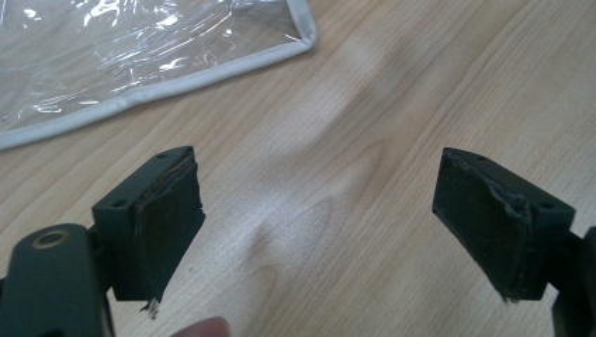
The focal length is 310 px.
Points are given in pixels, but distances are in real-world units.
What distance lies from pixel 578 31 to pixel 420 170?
0.123m

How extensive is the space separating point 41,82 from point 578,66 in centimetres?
30.3

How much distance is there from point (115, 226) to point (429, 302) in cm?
11.8

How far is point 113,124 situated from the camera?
0.170 meters

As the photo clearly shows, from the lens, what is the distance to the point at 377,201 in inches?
5.56

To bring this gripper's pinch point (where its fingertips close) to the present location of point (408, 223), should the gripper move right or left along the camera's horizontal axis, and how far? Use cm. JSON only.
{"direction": "right", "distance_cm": 3.9}

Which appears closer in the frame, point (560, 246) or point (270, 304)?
point (560, 246)

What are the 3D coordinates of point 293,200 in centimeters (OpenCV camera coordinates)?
(-0.2, 1.5, 14.5)

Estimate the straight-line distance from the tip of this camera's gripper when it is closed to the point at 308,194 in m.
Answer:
0.036

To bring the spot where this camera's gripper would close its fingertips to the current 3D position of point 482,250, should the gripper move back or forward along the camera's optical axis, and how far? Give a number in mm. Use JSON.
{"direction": "back", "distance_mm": 32}

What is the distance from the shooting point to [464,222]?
0.087 metres

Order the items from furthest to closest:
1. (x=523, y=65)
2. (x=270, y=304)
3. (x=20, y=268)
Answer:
(x=523, y=65)
(x=270, y=304)
(x=20, y=268)

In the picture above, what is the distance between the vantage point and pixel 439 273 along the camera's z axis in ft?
0.420

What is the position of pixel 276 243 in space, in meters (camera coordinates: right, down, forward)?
(-0.010, 0.034, 0.138)

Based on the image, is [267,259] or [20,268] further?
[267,259]

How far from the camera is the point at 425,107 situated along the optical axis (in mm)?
157

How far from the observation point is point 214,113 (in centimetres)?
16.7

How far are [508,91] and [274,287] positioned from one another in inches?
5.95

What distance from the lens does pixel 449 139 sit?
0.490 feet

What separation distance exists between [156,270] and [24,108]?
0.561ft

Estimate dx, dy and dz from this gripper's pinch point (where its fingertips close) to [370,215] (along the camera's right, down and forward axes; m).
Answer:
(0.023, 0.019, 0.028)

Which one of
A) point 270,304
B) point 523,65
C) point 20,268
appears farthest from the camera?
point 523,65

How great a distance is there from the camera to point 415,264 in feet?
0.426

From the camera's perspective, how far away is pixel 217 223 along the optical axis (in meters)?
0.144

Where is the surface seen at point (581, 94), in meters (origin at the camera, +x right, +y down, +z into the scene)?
(0.142, -0.037, 0.152)

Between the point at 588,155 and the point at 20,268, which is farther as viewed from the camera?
the point at 588,155
